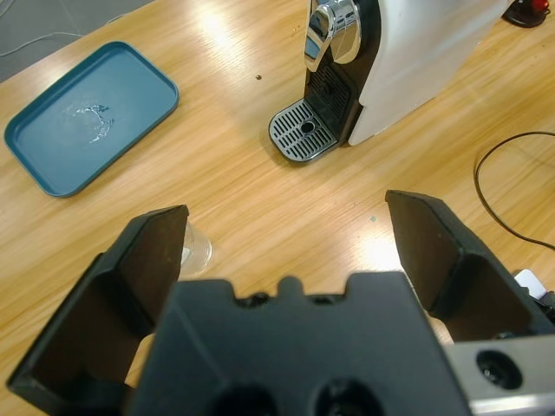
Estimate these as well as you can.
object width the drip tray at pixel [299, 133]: 72 millimeters
